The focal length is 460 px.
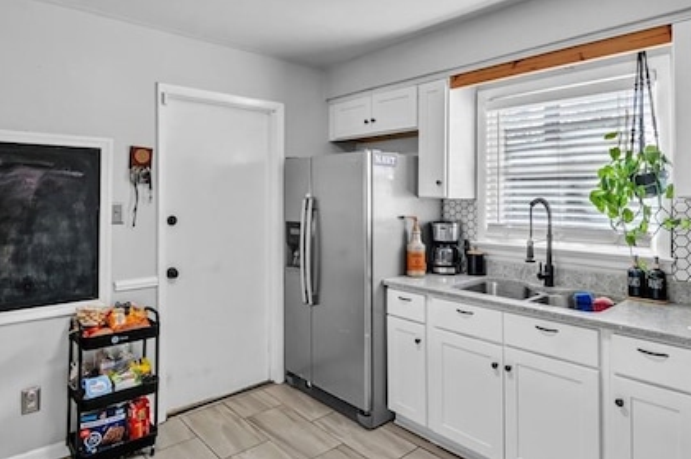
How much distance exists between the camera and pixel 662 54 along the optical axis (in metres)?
2.36

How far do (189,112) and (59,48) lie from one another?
0.84 m

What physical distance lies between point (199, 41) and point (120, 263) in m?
1.56

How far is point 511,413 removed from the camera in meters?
2.36

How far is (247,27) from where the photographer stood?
2828 millimetres

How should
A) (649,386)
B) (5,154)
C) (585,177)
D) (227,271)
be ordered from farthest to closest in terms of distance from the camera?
(227,271) > (585,177) > (5,154) > (649,386)

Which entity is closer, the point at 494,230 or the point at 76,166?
the point at 76,166

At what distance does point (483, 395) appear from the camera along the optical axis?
247 cm

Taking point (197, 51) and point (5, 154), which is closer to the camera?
point (5, 154)

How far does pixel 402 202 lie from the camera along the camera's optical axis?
311 cm

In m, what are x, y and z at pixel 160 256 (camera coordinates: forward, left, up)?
(2.91, 1.20, -0.17)

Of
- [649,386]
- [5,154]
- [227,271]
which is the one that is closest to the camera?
[649,386]

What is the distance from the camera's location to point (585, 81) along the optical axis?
104 inches

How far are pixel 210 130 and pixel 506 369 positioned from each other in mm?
2398

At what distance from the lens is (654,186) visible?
2.29 metres

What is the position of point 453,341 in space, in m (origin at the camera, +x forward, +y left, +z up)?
(2.59, -0.59, -0.61)

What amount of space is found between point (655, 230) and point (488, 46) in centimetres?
136

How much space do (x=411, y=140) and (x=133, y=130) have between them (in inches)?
77.6

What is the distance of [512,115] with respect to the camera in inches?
120

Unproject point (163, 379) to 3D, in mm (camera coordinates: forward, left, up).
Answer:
(3026, 1203, -980)

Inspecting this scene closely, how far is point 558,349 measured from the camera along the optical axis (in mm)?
2171

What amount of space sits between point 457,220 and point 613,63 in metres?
1.33

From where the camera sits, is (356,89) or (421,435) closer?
(421,435)
